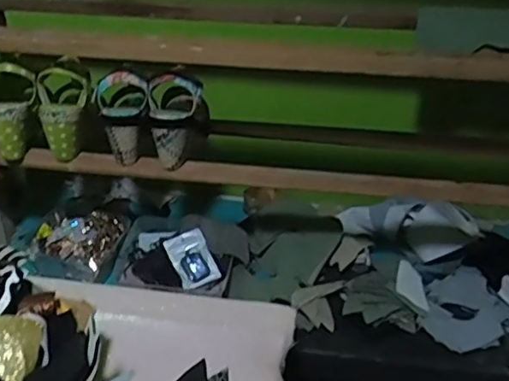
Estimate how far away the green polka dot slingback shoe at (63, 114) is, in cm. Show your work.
Edge pixels: (72, 70), (57, 160)
Actual span across the line of sight ≈ 14.2 cm
Span in pixels = √((72 - 57)² + (160 - 70)²) = 91 px
Focal length ≈ 590 px
Depth = focal length · actual span / span in pixels = 590 · 14.2 / 91 = 92.1 cm
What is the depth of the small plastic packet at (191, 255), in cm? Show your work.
Edge pixels: (179, 233), (204, 285)
Actual span across the line of sight ≈ 10.0 cm
Span in pixels = √((204 - 179)² + (285 - 233)²) = 58 px
Depth = focal length · actual span / span in pixels = 590 · 10.0 / 58 = 101.7 cm
